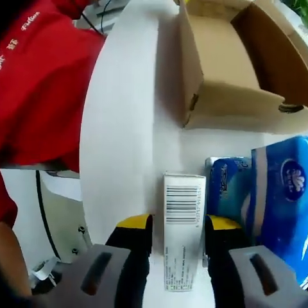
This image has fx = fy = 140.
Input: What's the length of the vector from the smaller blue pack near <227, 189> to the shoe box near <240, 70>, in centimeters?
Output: About 18.4cm
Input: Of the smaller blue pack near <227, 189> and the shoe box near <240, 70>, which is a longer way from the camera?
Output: The shoe box
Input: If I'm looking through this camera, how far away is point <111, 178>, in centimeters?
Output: About 15.6cm
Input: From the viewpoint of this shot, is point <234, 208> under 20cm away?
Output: Yes
